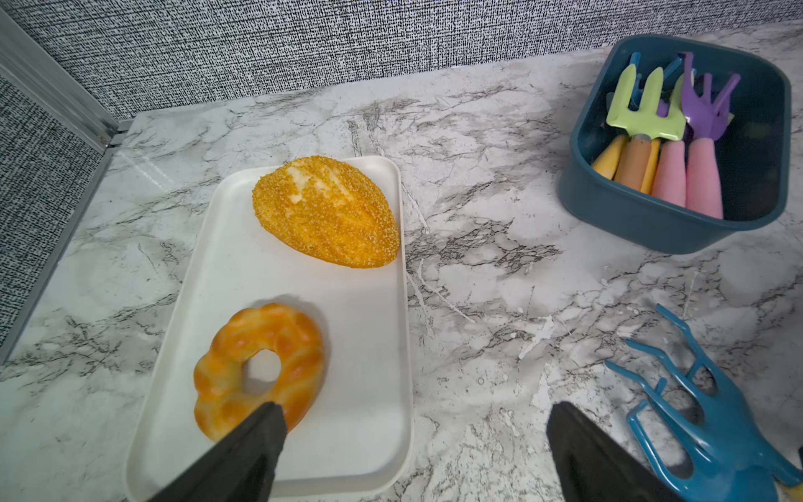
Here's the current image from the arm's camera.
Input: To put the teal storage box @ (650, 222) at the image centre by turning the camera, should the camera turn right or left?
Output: right
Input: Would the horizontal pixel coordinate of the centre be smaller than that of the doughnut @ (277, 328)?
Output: no
